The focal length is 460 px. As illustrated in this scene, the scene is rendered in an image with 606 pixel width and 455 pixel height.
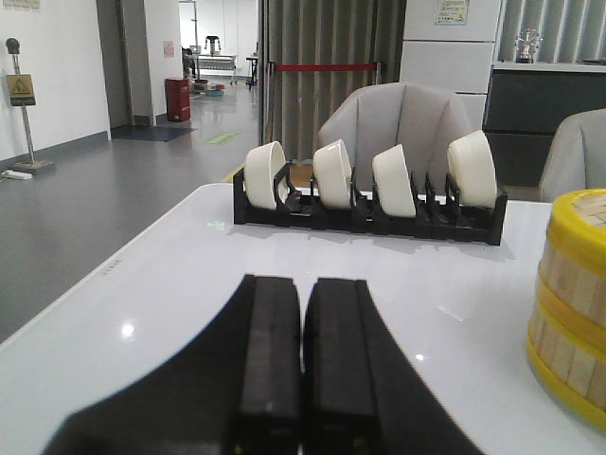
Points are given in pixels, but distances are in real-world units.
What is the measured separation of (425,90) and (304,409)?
1571 millimetres

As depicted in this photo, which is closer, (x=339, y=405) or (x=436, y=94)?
(x=339, y=405)

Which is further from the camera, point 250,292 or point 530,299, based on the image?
point 530,299

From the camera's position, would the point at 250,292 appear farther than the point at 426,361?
No

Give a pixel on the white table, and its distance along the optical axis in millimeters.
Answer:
[171, 284], 553 millimeters

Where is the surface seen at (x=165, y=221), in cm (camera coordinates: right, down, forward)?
(-22.3, 2.4, 75.0)

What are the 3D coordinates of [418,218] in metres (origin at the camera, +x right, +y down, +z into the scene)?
(0.175, 0.019, 0.710)

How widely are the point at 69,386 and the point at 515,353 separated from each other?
0.397 m

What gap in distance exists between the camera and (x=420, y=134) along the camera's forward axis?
4.994ft

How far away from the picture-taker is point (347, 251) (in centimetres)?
65.3

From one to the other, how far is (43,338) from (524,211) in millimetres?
753

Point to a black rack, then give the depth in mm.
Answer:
[368, 213], 734 mm

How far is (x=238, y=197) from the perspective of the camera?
72.7 centimetres

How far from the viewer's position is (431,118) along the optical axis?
1499 mm

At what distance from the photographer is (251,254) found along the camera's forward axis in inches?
25.16

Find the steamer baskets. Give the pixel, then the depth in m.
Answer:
[574,304], 0.367 m

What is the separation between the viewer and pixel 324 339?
90 mm

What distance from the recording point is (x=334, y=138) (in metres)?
1.523

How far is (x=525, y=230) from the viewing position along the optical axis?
29.28 inches

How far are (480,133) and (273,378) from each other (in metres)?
0.677
